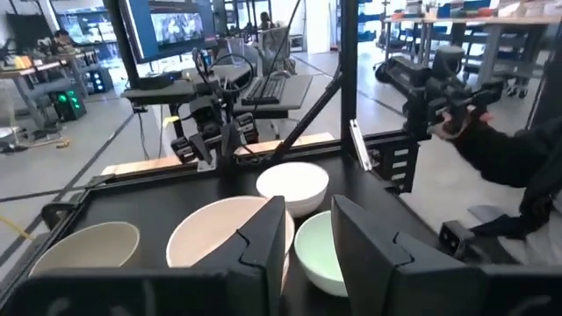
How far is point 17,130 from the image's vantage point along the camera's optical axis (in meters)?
3.837

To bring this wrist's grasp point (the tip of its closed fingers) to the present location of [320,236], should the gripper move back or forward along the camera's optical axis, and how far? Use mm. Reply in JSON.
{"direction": "forward", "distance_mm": 380}

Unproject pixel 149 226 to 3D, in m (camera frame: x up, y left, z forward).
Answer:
(-0.145, 0.295, 0.626)

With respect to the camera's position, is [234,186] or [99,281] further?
[234,186]

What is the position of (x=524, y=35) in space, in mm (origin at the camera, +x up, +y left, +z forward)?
(1510, -2912, 3390)

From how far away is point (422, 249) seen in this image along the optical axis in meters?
0.065

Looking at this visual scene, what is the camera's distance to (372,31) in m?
5.143

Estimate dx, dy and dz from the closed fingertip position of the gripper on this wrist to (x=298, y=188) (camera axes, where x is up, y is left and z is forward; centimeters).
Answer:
(-4.2, -2.3, 52.1)

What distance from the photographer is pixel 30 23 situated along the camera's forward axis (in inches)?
164.58

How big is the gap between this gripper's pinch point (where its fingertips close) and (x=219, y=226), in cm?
37.9

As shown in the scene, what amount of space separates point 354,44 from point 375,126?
264.3 centimetres

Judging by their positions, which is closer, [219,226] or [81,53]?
[219,226]

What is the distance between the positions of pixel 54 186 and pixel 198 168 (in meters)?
2.715

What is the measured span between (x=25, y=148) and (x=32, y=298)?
4800 millimetres

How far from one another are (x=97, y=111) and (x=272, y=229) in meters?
5.786

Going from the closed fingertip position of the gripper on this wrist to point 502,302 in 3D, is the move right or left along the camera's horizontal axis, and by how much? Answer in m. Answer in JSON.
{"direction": "right", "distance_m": 0.018}

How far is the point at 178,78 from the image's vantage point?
1372 mm

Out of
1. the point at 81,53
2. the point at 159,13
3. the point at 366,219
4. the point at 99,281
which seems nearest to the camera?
the point at 99,281

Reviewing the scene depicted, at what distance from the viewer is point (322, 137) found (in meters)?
0.969

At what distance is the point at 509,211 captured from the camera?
2.951ft

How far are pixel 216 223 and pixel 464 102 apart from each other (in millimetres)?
633

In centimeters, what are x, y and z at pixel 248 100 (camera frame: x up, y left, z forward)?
(25.0, 14.2, 118.0)

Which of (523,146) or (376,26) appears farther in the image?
(376,26)

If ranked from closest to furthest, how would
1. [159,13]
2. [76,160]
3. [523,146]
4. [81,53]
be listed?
[523,146] < [159,13] < [76,160] < [81,53]

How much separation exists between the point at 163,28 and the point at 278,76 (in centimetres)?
59.5

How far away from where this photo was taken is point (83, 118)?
459.0cm

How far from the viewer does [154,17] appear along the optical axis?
1.188m
